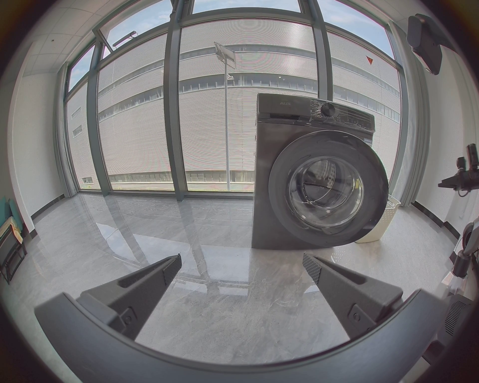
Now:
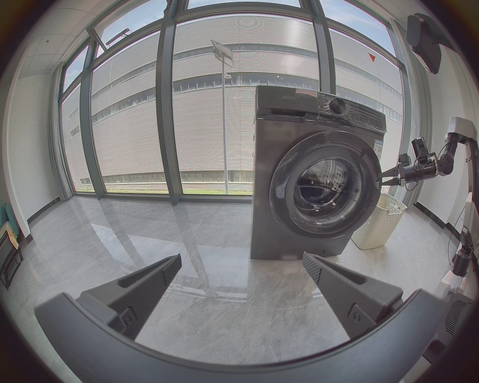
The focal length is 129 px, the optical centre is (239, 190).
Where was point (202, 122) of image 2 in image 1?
[206, 122]
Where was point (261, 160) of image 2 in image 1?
[261, 160]
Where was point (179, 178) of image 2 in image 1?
[184, 176]
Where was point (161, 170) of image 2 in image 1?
[164, 169]
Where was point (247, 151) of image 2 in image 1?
[248, 151]
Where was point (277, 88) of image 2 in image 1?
[275, 95]
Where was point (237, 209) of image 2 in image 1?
[239, 205]
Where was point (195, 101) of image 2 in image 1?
[199, 102]
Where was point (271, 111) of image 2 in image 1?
[270, 116]
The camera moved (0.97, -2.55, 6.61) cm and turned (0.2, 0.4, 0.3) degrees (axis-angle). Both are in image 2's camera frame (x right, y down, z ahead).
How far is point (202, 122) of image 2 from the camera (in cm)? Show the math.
In image 1: (206, 122)
Lens distortion: too large to triangulate
Depth ≈ 109.5 cm
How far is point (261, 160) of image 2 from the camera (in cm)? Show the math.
In image 1: (261, 160)
Lens distortion: small
Without the rotation = (261, 160) rotated by (-0.2, -0.4, -0.3) degrees = (260, 160)
Disparity in x = 260 - 261 = -1 px, too small to triangulate
Depth ≈ 46.1 cm
